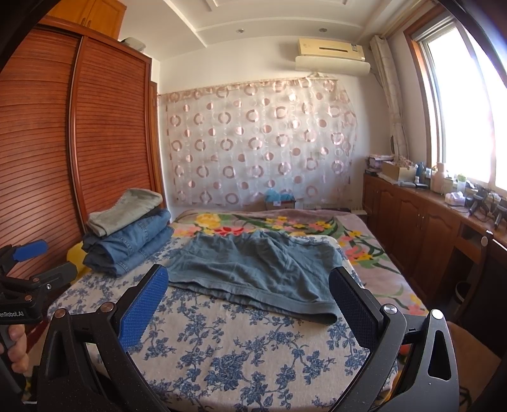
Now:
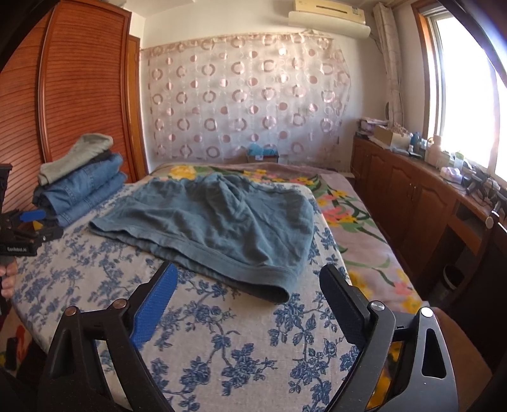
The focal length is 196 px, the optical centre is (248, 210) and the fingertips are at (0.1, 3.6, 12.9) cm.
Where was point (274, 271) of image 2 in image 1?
[325, 304]
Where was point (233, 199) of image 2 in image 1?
[281, 253]
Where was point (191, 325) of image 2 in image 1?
[275, 346]
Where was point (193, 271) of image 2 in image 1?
[265, 311]
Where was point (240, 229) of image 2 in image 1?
[292, 277]
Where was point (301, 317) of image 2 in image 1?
[345, 331]
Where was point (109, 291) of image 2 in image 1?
[197, 331]
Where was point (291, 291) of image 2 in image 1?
[338, 315]
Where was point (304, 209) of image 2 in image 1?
[336, 258]
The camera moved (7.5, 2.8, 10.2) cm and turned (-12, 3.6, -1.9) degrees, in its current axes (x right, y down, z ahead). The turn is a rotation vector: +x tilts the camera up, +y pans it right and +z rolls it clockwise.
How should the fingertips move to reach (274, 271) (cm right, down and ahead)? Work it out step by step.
Match in image 1: (325, 304)
Lens distortion: too large to triangulate
Depth by eye ≈ 20.6 cm
Right of the camera ≈ 2.9 cm
Down from the camera ≈ 6.7 cm
From the fingertips = (right, down, depth) − fingertips = (2.9, 6.7, 20.6) − (0.1, 3.6, 12.9) = (2.8, 3.1, 7.7) cm
Between the fingers? no
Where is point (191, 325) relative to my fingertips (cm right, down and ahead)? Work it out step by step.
Match in image 1: (275, 346)
Lens distortion: too large to triangulate
Depth by eye ≈ 16.6 cm
Right of the camera ≈ -5.7 cm
Down from the camera ≈ 11.6 cm
From the fingertips = (right, down, depth) − fingertips = (-5.7, 11.6, 16.6) − (0.1, 3.6, 12.9) = (-5.8, 8.0, 3.7) cm
Between the fingers? no
